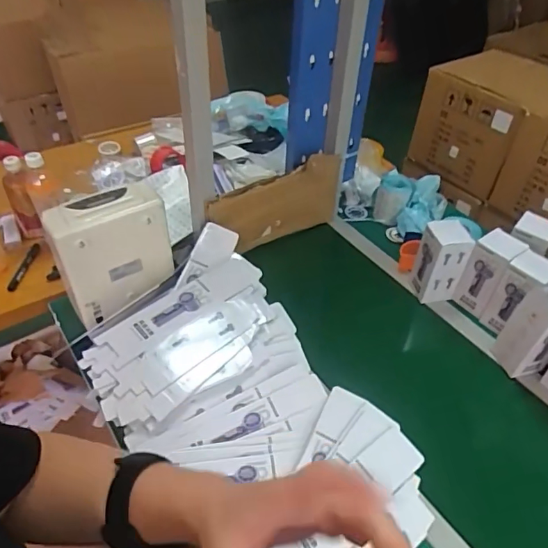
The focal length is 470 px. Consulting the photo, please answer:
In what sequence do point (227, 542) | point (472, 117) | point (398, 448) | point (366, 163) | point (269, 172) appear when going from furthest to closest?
1. point (472, 117)
2. point (366, 163)
3. point (269, 172)
4. point (398, 448)
5. point (227, 542)

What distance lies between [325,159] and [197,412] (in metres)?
0.58

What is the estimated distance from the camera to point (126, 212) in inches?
31.52

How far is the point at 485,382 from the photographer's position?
978mm

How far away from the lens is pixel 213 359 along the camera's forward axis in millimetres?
779

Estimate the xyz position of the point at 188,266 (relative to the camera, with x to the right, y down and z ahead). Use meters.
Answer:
(-0.161, -0.015, 0.893)

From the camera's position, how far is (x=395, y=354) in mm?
1093

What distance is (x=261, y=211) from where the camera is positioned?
1030 mm

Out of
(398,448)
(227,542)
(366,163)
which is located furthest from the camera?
(366,163)

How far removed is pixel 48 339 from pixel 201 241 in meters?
1.05

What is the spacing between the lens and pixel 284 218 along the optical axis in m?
1.09

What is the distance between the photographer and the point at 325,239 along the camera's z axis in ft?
3.75

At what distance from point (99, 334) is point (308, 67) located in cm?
65.0

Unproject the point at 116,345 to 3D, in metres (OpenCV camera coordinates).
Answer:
(-0.251, 0.114, 0.764)

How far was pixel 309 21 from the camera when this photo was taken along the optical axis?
0.89 m

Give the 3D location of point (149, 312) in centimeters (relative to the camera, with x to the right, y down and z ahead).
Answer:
(-21.1, 6.6, 81.1)

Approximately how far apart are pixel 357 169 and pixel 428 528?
33.62 inches

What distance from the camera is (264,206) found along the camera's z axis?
40.33 inches

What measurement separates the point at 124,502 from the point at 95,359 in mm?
414

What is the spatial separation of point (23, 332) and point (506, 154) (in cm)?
176.3

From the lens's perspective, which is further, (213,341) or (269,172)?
(269,172)

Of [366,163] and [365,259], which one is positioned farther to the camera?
[366,163]
